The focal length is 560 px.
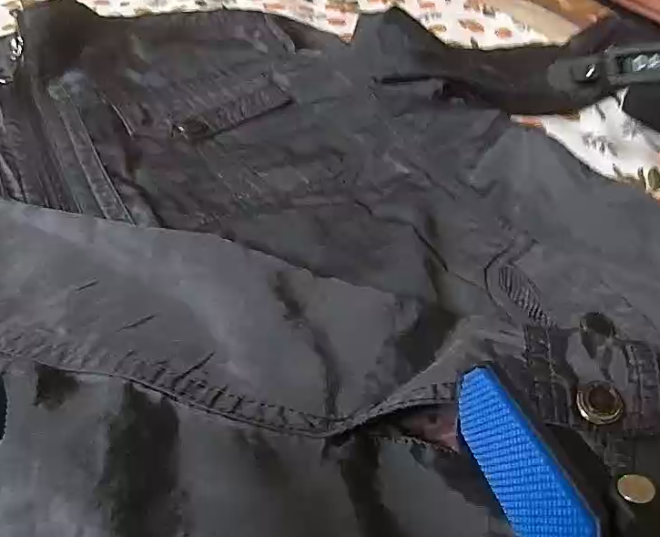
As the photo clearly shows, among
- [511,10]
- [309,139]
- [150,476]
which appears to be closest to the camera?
[150,476]

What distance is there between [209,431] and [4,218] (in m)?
0.153

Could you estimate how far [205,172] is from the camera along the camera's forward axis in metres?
0.286

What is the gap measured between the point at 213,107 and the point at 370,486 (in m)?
0.273

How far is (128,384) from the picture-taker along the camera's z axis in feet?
0.509

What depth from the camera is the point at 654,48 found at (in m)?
0.237

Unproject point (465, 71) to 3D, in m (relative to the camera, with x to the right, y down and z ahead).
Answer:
(0.107, -0.146, 0.400)

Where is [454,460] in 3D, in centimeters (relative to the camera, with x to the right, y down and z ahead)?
(3.7, 5.5, 15.1)

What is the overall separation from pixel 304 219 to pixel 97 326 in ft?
0.363

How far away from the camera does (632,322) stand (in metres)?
0.205

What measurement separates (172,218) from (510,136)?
191 mm

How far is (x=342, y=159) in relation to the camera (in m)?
0.308

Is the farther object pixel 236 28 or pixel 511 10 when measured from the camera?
pixel 511 10

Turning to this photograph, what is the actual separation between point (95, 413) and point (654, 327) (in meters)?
0.209

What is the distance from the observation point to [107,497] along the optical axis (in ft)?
0.412

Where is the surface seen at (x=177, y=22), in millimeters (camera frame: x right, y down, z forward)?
(-130, -216, 445)

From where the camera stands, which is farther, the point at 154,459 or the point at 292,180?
the point at 292,180

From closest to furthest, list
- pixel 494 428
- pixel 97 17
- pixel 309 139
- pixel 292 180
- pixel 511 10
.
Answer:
pixel 494 428, pixel 292 180, pixel 309 139, pixel 97 17, pixel 511 10

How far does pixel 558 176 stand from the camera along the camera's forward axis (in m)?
0.276

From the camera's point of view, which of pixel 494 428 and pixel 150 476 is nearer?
pixel 494 428

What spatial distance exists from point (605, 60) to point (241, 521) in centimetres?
27.2

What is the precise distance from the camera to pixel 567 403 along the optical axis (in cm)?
16.7

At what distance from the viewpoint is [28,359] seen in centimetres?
15.5
